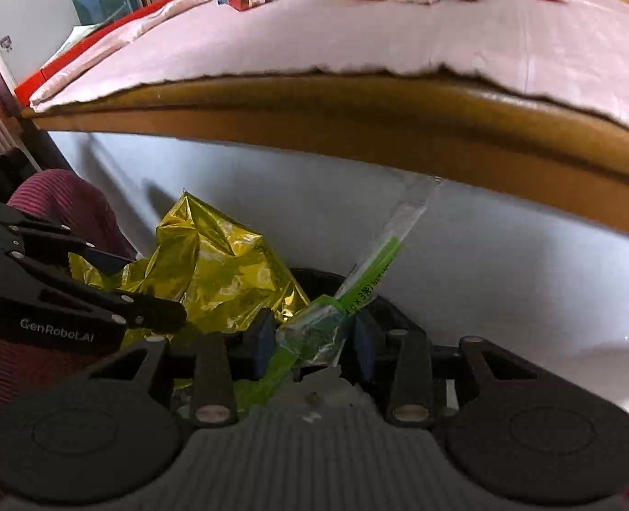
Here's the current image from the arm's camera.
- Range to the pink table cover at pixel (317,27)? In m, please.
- I'd say 0.188 meters.
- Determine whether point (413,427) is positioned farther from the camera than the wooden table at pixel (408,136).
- No
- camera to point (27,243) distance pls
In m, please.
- 0.161 meters from the camera.
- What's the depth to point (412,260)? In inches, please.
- Approximately 11.0 inches.
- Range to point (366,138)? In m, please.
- Its depth is about 0.165 meters.
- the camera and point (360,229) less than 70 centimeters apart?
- Yes
